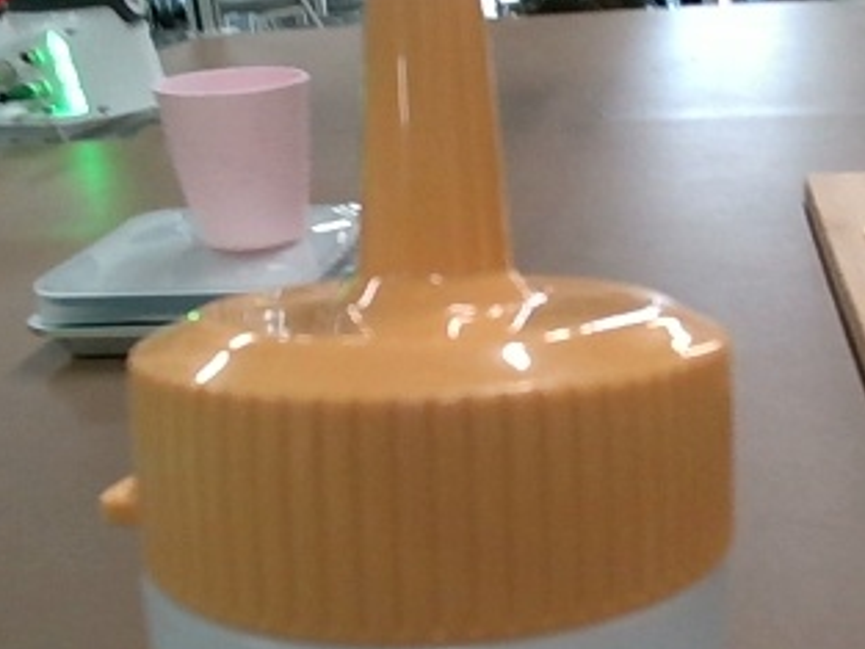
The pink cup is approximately 0.066 m in width.
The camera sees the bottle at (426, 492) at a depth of 0.074 m.
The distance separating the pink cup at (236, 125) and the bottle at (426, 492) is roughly 0.479 m.
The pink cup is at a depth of 0.514 m.
